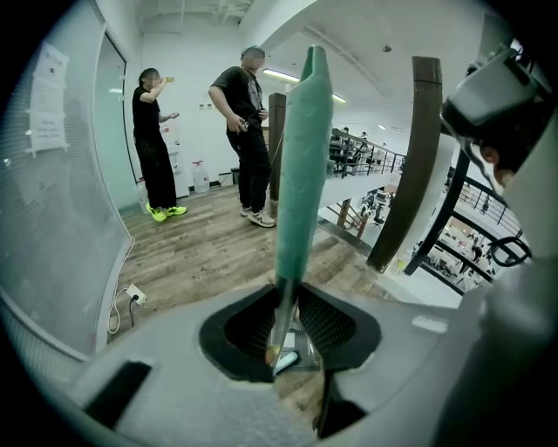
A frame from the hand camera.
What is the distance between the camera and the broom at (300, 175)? Depth: 0.07 m.
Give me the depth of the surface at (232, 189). The depth is 2.25 m.
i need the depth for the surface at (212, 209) Its depth is about 1.58 m.
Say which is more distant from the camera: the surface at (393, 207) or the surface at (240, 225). The surface at (240, 225) is farther.
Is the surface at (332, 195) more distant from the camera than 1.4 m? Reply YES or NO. YES
